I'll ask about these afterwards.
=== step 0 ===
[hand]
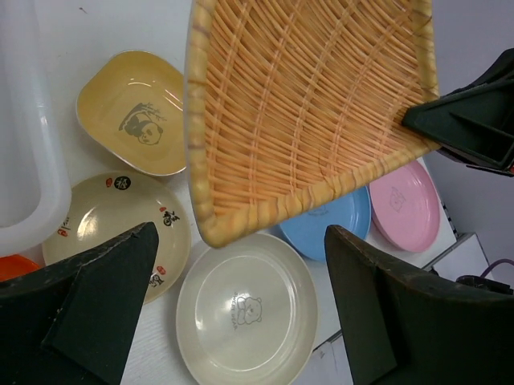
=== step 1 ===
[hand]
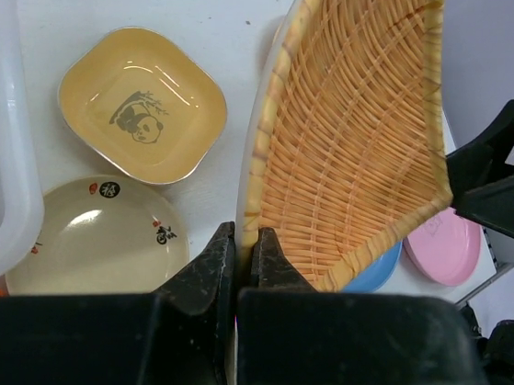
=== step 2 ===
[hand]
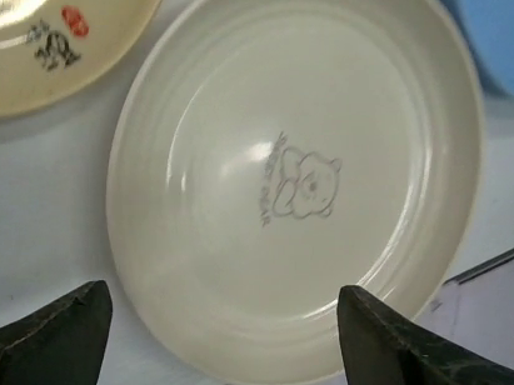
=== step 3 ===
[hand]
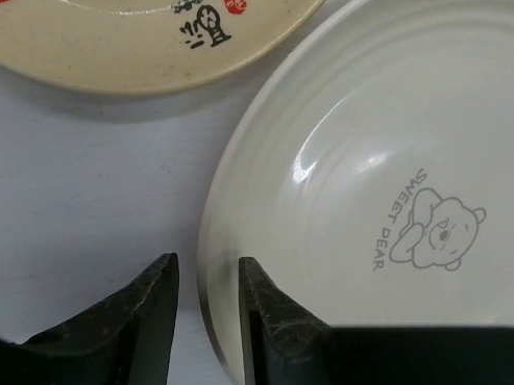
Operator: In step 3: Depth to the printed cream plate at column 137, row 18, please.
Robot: Roughly 5.0 in
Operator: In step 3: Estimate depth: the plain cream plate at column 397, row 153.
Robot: Roughly 6.5 in
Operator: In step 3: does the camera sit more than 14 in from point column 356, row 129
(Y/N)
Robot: N
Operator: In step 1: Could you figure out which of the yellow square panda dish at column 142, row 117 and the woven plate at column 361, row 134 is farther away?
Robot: The yellow square panda dish
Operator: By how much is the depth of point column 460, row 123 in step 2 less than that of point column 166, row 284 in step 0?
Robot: 3.6 in
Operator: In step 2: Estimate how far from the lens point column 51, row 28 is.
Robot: Roughly 7.1 in
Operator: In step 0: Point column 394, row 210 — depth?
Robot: Roughly 23.3 in
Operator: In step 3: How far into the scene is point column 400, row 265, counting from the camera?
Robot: Roughly 7.2 in
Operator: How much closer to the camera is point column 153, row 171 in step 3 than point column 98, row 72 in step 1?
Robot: 8.0 in
